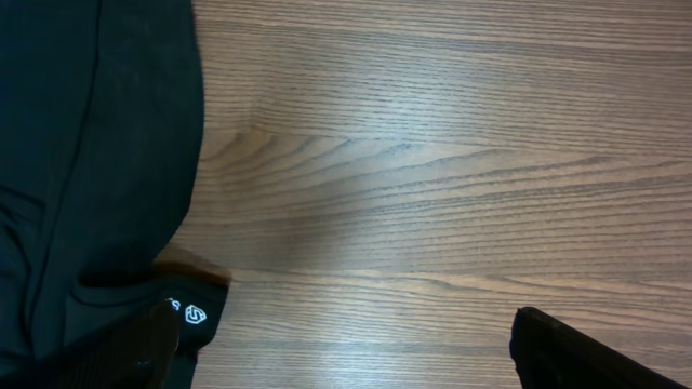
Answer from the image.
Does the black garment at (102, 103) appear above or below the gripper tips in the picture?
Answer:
above
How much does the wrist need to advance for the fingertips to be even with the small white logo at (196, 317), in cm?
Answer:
15.9
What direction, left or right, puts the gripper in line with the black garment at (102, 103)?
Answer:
left
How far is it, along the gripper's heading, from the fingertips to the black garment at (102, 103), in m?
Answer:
0.215
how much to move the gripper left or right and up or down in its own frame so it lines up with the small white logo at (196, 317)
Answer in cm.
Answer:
left: 13.4, then down: 16.1
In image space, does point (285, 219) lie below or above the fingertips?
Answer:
above
